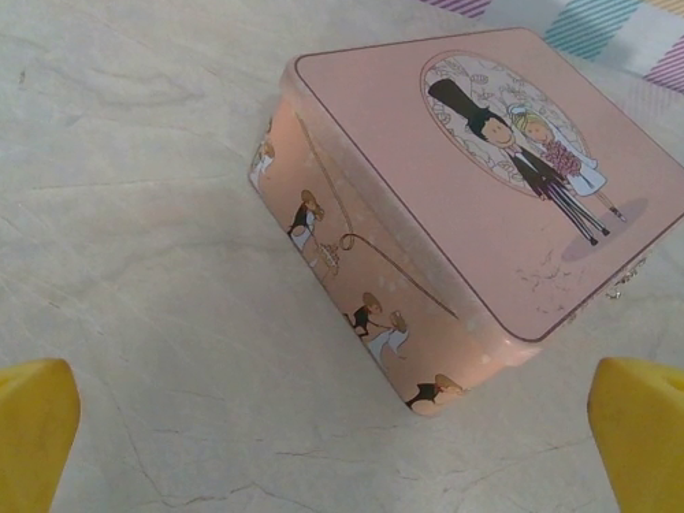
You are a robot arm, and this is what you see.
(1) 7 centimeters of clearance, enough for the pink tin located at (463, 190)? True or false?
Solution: false
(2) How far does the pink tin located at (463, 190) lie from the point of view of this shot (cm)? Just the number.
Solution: 25.6
